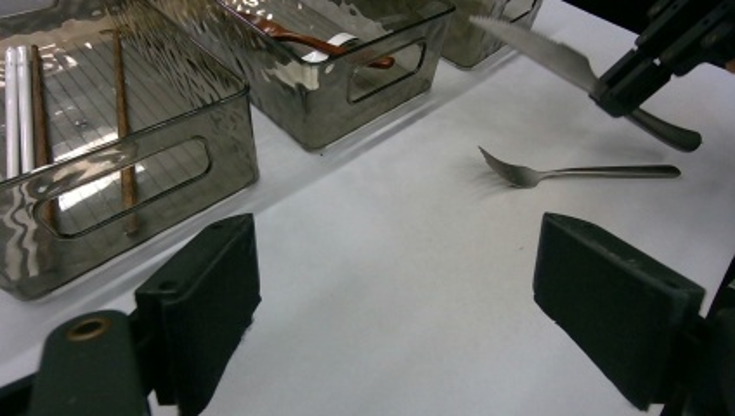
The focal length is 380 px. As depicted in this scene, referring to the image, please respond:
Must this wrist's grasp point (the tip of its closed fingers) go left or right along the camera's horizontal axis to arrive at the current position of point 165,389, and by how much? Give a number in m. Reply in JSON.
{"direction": "left", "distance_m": 0.047}

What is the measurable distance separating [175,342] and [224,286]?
0.053ft

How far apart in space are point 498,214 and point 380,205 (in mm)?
87

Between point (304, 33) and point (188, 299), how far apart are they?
39.0 centimetres

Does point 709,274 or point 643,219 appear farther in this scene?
point 643,219

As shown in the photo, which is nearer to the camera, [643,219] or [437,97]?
[643,219]

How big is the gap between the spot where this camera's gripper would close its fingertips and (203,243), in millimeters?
55

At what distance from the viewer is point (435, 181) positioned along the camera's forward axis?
0.288m

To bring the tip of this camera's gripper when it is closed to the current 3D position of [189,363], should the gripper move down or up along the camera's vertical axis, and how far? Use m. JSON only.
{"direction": "down", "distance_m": 0.020}

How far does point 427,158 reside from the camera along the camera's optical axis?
302 millimetres

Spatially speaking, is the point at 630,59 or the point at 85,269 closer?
the point at 85,269

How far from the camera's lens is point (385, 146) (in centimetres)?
30.6

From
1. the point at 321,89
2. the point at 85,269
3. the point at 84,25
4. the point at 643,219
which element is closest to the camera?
the point at 85,269

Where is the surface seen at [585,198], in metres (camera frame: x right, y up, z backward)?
(0.170, 0.008, -0.293)

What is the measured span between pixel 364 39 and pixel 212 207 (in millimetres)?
248

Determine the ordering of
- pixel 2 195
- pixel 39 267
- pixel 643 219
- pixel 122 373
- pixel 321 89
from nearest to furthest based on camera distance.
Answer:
pixel 122 373, pixel 2 195, pixel 39 267, pixel 321 89, pixel 643 219

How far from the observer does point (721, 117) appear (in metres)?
0.387

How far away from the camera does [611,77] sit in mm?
270

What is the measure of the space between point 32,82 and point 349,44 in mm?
269

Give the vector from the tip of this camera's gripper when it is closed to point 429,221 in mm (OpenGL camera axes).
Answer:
(33, -1, -150)

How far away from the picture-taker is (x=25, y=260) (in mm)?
180

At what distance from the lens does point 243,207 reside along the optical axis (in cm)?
25.5

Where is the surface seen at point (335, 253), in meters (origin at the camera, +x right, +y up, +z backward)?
(-0.020, -0.029, -0.240)

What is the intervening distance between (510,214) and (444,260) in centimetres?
6.9

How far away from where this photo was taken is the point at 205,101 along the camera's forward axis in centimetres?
27.7

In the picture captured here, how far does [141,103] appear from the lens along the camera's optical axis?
0.304m

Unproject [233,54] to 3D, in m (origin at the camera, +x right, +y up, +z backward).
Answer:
(-0.107, 0.123, -0.299)
